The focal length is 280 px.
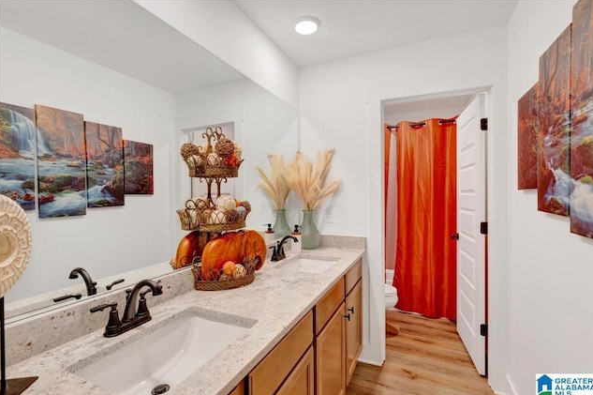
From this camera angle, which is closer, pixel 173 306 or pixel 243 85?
pixel 173 306

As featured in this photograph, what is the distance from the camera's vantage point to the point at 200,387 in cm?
66

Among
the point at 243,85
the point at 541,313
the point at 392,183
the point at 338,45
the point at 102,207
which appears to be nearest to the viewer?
the point at 102,207

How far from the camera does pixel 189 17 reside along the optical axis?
1.35 m

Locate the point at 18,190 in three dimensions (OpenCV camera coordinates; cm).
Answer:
(-76, -2, 76)

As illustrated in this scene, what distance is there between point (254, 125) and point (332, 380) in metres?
1.64

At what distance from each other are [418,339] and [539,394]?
4.21 feet

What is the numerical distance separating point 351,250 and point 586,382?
4.45ft

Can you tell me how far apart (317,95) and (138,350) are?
213 cm

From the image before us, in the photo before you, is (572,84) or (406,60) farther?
(406,60)

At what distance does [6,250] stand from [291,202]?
1.89m

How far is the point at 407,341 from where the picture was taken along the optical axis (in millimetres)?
2490

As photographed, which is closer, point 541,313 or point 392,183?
point 541,313

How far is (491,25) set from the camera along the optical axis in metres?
1.85

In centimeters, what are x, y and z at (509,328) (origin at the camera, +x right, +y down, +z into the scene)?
(139, 85, 182)

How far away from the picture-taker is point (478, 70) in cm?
189

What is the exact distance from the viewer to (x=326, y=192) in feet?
7.39

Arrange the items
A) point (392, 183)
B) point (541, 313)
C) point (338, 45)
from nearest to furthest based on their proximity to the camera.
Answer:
point (541, 313) → point (338, 45) → point (392, 183)

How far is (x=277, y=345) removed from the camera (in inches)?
36.8

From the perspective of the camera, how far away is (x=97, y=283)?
99cm

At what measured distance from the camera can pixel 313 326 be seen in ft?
4.13

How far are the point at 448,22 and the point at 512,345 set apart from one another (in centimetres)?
211

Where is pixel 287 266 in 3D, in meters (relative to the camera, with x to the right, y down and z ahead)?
(-0.06, 0.47, 1.90)
